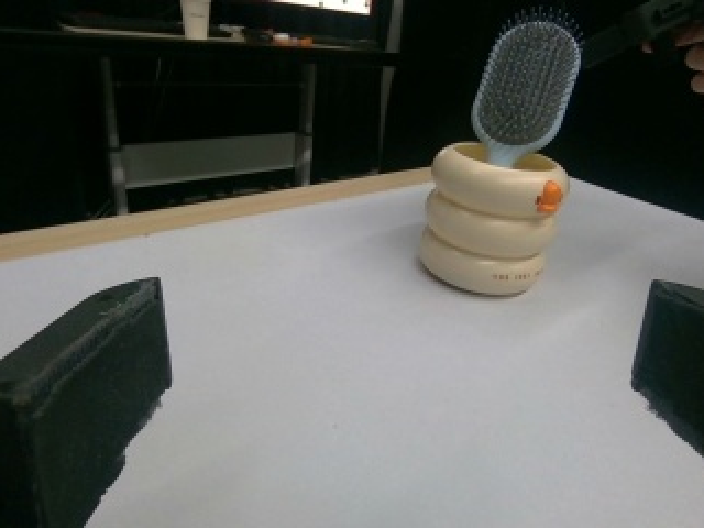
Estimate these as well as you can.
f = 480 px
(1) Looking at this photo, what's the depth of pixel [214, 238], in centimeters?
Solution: 40.7 cm.
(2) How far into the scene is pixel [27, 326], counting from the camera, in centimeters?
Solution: 27.8 cm.
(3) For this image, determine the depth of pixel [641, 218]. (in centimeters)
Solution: 58.6 cm.
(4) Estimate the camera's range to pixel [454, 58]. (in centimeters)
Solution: 142.4 cm.
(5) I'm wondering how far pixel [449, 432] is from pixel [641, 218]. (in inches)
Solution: 19.0 in.
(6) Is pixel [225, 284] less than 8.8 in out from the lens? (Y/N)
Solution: N.
